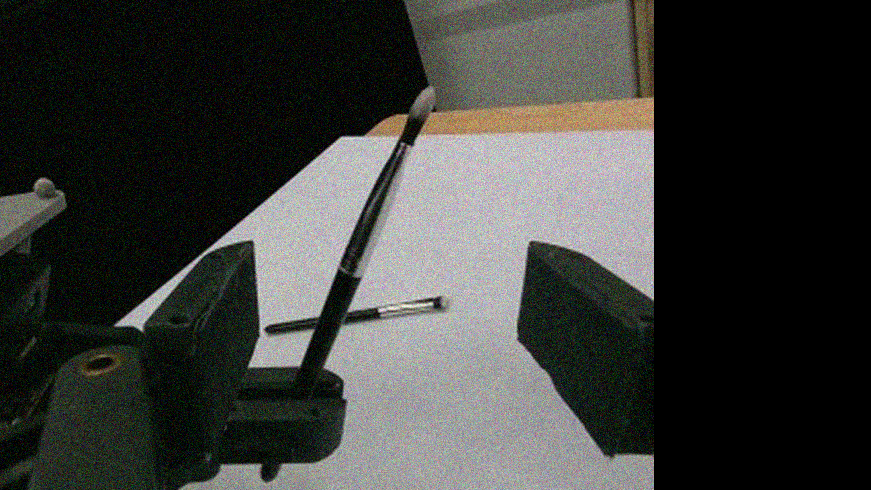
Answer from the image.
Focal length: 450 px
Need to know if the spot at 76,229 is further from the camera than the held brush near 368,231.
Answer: Yes
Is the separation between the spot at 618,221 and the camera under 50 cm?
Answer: Yes
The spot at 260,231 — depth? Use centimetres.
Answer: About 51.6 cm
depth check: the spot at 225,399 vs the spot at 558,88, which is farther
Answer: The spot at 558,88
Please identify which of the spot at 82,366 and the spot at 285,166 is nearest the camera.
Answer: The spot at 82,366
